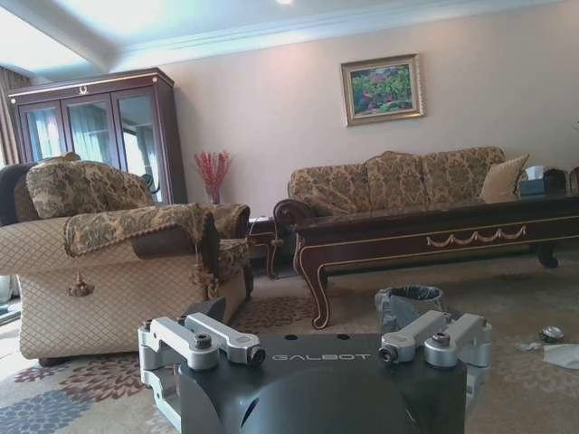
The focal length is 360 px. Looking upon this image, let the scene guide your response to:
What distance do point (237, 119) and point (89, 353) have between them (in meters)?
2.80

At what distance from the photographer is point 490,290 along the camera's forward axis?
6.561 feet

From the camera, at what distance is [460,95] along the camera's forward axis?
3.63 meters

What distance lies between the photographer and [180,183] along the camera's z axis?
3697mm

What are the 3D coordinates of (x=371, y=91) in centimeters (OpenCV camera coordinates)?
(82.6, -135.4, 367.7)

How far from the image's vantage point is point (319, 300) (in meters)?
1.71

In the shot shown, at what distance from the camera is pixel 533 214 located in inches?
64.22

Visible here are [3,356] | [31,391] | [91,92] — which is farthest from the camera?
[91,92]

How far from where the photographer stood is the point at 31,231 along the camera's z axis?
1469 millimetres

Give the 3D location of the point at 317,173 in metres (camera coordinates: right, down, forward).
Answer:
(0.250, -0.481, 3.484)

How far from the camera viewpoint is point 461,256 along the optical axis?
2.71 meters

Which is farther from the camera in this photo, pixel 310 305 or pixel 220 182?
pixel 220 182

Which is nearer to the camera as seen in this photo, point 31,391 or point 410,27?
point 31,391

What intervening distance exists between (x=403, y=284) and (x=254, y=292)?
1069 mm

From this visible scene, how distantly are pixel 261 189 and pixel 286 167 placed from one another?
1.141 ft

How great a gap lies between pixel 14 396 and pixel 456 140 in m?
3.90

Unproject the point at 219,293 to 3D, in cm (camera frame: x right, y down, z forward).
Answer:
(-35.0, 34.5, 173.3)

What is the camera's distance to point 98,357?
166.2 centimetres

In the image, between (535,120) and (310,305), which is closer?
(310,305)

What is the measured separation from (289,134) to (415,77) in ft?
4.66

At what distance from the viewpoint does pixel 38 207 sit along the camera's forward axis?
1.56 metres

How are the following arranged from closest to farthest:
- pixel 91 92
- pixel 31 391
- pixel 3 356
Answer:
pixel 31 391 < pixel 3 356 < pixel 91 92

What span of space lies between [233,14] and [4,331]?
10.736 feet
